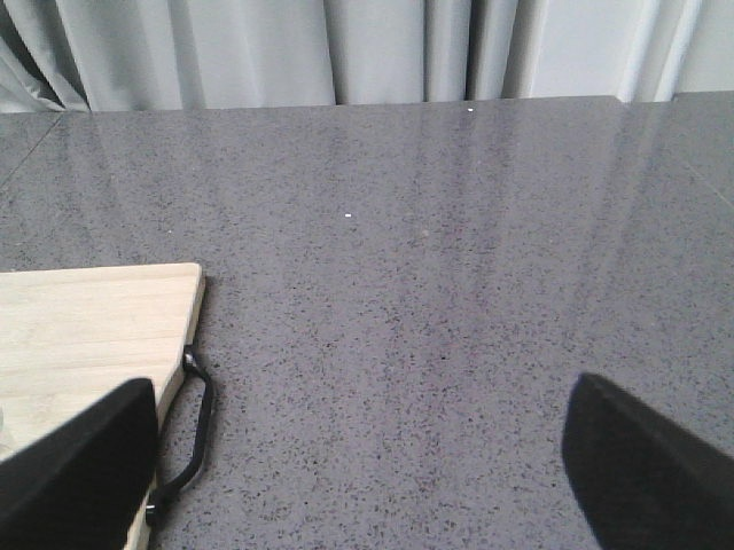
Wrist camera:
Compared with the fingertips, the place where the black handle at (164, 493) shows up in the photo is lower.
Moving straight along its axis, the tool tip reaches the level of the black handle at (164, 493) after 12.9 centimeters.
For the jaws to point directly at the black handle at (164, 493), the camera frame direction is down.
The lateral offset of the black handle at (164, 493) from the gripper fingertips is 10.3 centimeters left.
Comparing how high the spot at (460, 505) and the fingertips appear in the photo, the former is lower.
